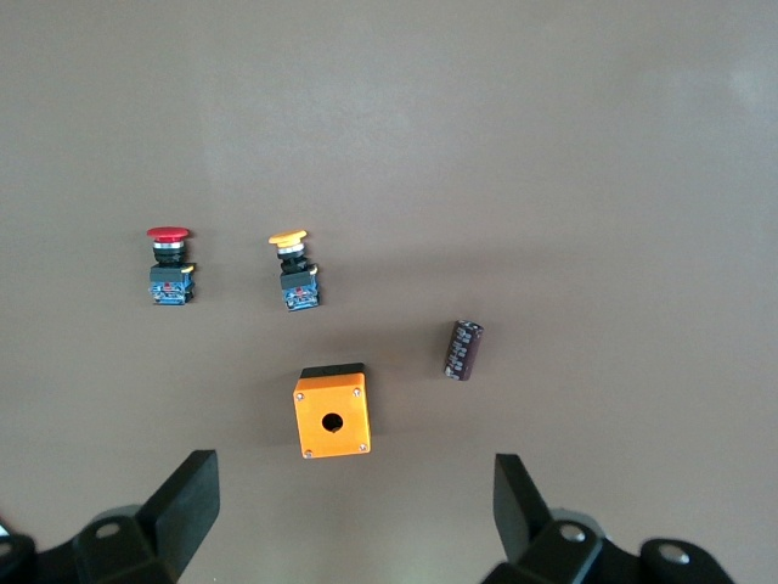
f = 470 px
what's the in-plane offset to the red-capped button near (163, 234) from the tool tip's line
21.6 centimetres left / 8.3 centimetres up

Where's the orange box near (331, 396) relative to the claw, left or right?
left

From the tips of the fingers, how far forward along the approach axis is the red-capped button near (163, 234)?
about 32.0 centimetres

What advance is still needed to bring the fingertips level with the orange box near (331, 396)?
about 31.1 centimetres

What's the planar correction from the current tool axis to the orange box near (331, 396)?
4.9 centimetres left / 8.1 centimetres down

